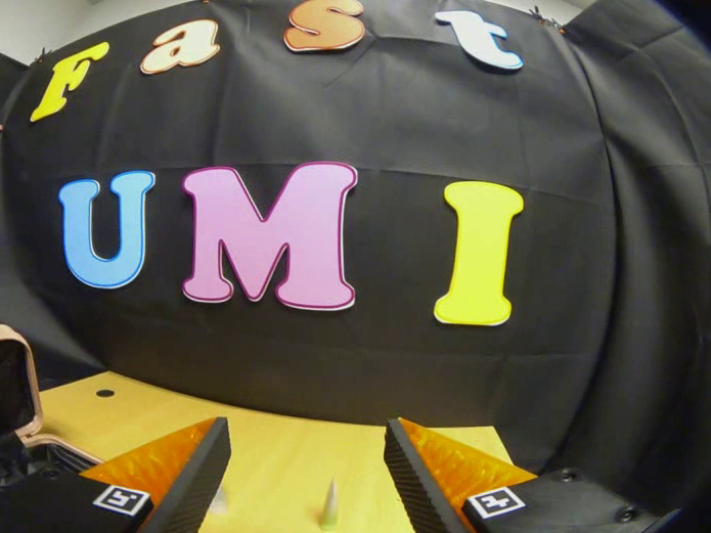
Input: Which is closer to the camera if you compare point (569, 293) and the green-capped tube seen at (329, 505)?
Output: The nearer one is the green-capped tube seen at (329, 505).
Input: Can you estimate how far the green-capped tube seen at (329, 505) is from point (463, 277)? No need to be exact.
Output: Somewhere around 48 centimetres.
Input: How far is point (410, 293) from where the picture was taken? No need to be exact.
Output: 60 centimetres, roughly.
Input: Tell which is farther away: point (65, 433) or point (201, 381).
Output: It would be point (201, 381).
